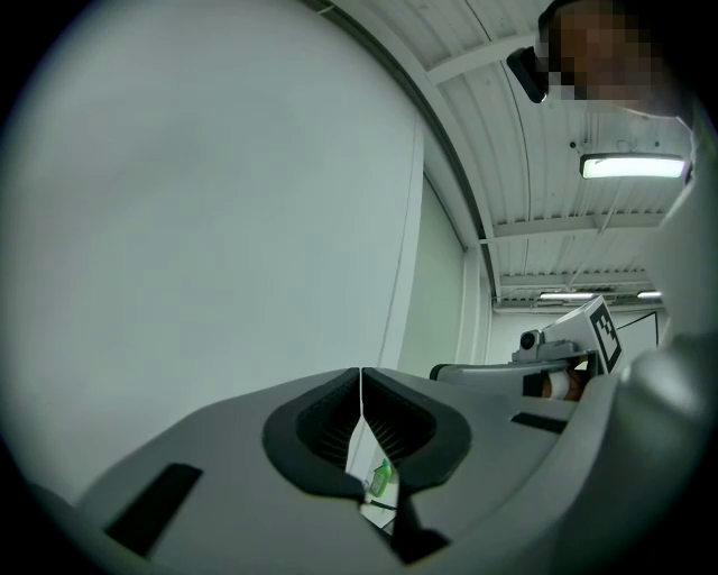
As for point column 249, row 365 and point column 487, row 327, the farther away is point column 487, row 327.
Point column 201, row 276 is at a depth of 0.173 metres.
Weighing point column 497, row 206 against point column 306, row 311 for camera distance, the nearer is point column 306, row 311.
